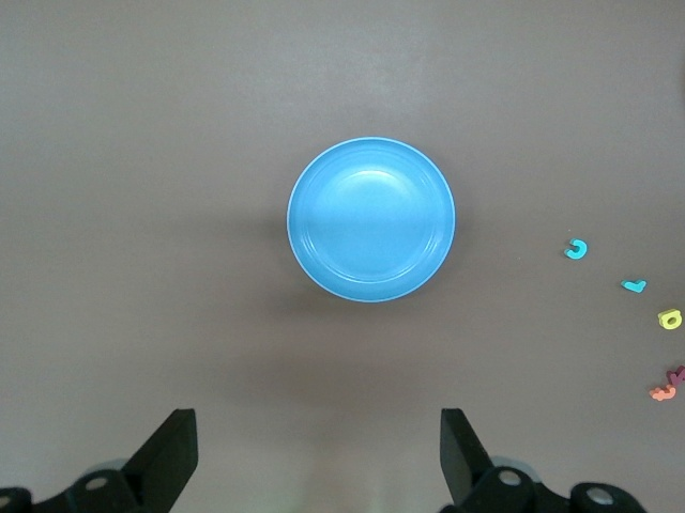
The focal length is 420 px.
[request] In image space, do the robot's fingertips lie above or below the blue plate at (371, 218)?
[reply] below
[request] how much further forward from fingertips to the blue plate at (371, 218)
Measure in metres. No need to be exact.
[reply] 0.35 meters
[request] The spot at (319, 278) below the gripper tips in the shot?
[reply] no
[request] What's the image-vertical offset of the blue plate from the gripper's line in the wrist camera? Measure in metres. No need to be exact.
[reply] up 0.08 meters
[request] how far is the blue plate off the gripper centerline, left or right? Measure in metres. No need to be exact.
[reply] right 0.04 meters
